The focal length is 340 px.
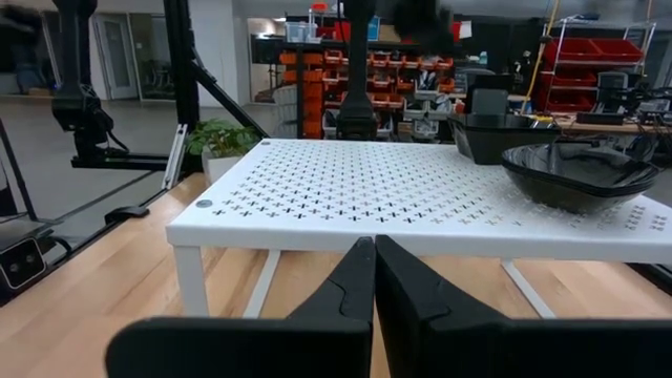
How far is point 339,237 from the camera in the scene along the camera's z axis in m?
0.189

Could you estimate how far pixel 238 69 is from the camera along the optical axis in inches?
167.70

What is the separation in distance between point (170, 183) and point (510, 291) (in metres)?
0.628

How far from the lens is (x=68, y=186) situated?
298.7 cm

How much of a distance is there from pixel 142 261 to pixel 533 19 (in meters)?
4.473

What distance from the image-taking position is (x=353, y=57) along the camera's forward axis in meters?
0.709

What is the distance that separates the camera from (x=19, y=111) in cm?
403.9

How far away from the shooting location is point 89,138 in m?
0.777

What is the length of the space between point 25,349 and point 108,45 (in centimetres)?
474.5

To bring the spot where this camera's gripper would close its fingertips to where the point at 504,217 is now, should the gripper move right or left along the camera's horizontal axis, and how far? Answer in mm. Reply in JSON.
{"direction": "right", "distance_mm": 93}

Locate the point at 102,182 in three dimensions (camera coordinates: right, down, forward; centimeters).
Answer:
(-216.7, -8.4, 310.6)

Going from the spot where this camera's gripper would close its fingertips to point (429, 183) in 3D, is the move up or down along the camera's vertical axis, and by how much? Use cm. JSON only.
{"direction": "up", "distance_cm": 2.5}

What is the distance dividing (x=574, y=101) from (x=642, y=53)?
0.711 metres

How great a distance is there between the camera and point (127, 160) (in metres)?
0.811

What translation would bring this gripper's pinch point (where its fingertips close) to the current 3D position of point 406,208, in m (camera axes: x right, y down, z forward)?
(0.034, -0.008, 0.111)

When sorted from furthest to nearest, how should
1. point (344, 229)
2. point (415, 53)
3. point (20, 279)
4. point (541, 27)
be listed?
point (541, 27)
point (415, 53)
point (20, 279)
point (344, 229)

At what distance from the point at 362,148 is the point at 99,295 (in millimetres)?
328

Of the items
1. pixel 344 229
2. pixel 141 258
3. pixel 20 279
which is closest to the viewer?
pixel 344 229

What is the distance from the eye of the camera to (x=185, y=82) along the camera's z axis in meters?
0.698

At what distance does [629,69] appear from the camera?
11.951 ft

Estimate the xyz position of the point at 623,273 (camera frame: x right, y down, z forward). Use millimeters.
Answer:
(368, 106, 436)

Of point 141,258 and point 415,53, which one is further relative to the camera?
point 415,53

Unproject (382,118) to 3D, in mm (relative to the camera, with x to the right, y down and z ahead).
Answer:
(363, -598, 2788)

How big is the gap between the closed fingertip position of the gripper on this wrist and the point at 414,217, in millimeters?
105

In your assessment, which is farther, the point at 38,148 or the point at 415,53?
the point at 38,148

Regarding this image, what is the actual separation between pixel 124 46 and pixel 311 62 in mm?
2746

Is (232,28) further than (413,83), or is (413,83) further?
(232,28)
